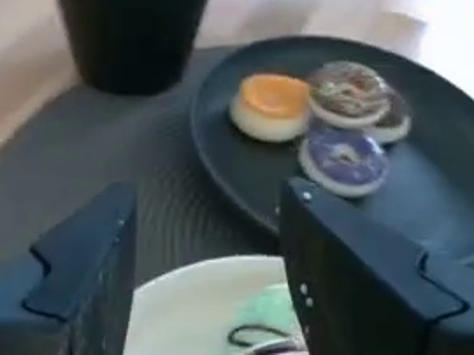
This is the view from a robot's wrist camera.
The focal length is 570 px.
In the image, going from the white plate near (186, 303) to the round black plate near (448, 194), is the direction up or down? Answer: Up
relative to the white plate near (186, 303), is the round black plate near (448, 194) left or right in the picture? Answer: Right
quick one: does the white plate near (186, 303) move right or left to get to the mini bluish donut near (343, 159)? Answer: Right
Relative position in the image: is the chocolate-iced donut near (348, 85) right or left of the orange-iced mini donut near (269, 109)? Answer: Right
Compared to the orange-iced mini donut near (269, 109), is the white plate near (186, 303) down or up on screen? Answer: Down
